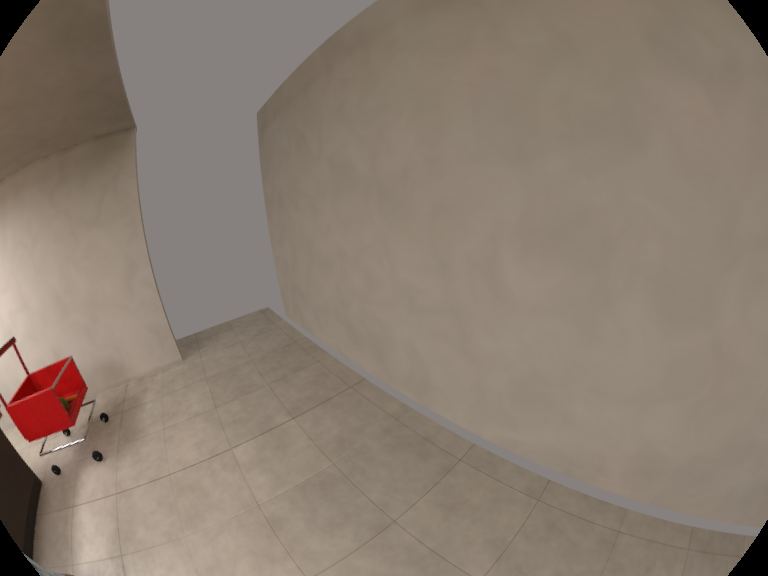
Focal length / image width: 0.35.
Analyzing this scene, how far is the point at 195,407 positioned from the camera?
207.9cm

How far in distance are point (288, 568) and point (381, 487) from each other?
79.9cm

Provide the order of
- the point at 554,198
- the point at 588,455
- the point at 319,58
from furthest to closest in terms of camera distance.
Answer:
the point at 319,58, the point at 588,455, the point at 554,198

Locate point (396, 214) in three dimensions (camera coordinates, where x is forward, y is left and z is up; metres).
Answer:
(1.711, -0.081, 0.477)

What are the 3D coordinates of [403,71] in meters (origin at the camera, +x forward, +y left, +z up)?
(1.273, -0.119, 1.317)

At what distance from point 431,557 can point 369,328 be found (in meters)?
1.838

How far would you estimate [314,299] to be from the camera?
10.042 ft

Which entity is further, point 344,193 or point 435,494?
point 344,193

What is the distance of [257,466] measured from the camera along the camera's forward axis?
60.12 inches

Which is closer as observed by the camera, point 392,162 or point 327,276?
point 392,162

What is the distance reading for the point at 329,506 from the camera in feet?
4.133

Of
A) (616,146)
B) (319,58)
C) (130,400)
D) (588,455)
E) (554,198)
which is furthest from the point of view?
(130,400)

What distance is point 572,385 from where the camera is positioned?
1097 millimetres

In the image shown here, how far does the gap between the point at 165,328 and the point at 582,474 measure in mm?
4440

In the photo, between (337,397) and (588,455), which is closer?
(588,455)

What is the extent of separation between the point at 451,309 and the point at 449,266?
0.880ft

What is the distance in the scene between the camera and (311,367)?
2.762m

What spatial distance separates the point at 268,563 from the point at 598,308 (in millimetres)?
2144

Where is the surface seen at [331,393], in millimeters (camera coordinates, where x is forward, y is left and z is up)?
(2344, 486, -978)

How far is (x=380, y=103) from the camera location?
4.895ft

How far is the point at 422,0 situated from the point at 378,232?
1657 millimetres

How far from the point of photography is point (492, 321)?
1.400m

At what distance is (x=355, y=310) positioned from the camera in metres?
2.437
